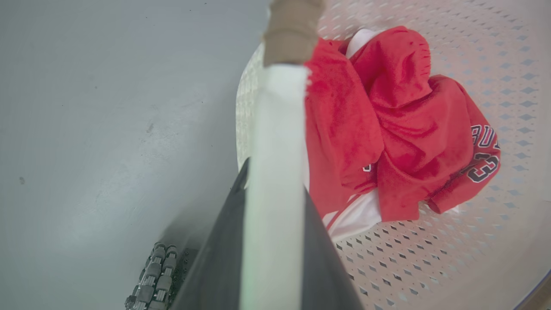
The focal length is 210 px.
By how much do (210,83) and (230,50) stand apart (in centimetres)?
7.8

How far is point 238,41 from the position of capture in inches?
16.64

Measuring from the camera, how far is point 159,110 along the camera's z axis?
16.26 inches

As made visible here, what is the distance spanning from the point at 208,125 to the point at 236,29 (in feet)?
0.65

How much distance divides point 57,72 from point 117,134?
0.480 ft

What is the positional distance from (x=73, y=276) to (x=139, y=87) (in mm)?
400

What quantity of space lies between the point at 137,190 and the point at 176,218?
9.7 cm

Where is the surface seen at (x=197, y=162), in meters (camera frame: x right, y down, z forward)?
(-0.162, 0.030, 0.441)

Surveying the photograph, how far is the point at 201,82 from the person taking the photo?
0.42 m

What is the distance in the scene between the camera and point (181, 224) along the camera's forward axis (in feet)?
1.47

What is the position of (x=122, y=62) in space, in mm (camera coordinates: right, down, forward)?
(-284, -160, 385)

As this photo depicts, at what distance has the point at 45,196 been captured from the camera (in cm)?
36.8

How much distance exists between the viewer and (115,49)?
0.38 meters

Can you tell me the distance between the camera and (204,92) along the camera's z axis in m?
0.43

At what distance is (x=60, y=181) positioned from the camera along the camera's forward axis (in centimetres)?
37.3

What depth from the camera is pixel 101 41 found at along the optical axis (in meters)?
0.37

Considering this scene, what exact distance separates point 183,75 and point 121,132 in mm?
162

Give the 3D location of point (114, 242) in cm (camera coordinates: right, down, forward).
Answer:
(-32.2, 19.1, 41.1)
